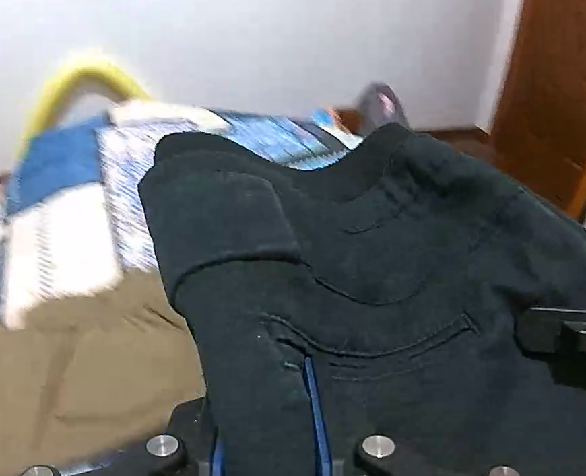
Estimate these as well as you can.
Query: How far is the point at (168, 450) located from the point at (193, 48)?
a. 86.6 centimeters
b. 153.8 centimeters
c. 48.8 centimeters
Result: b.
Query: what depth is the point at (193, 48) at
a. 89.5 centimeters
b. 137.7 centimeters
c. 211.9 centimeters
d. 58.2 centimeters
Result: b.
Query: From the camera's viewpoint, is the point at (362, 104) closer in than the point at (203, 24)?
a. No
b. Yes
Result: a.
